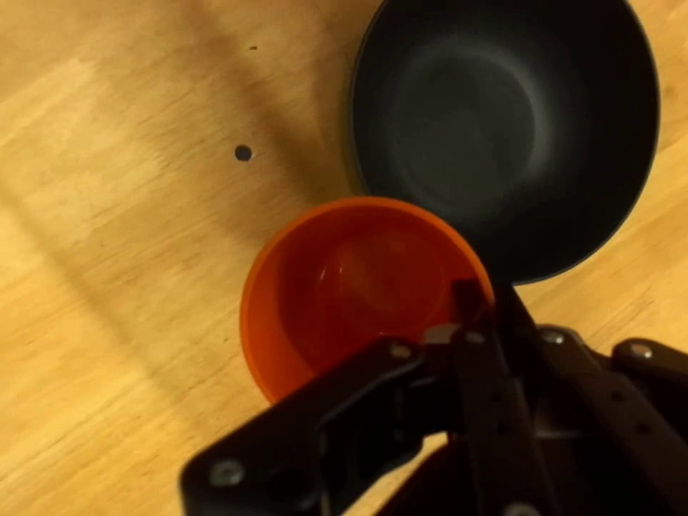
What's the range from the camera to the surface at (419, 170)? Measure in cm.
31.6 cm
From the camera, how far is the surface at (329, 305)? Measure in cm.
21.0 cm
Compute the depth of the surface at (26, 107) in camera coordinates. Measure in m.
0.288 m
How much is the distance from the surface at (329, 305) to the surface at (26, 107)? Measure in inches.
7.9 in
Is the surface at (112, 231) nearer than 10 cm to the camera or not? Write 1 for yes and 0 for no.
0
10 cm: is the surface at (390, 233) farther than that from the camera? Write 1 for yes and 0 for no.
1
